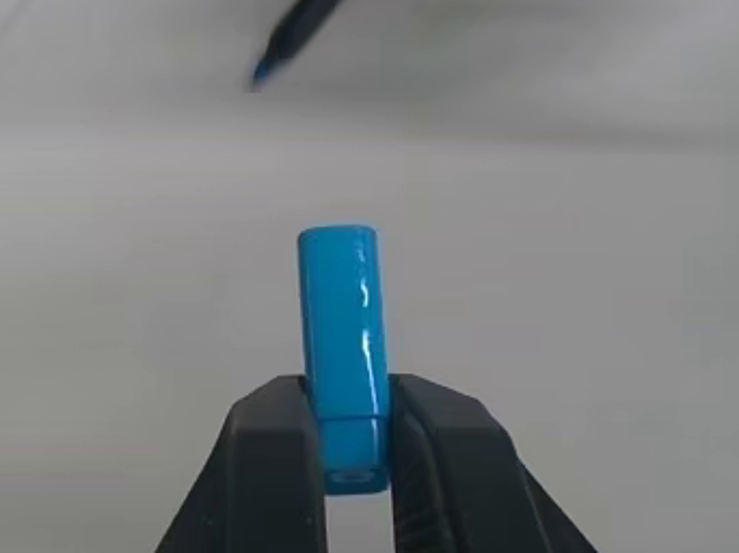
In this picture, how far from the camera is the surface at (208, 528)? Use mm.
=> 72
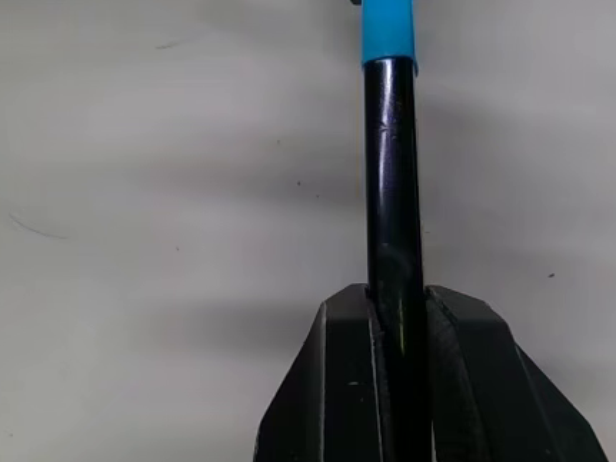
In this picture, how far from the camera is the surface at (333, 396)? Use mm.
=> 65
